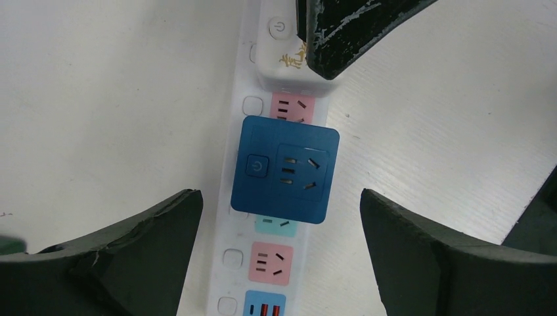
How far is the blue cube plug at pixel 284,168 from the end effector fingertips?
2.4 centimeters
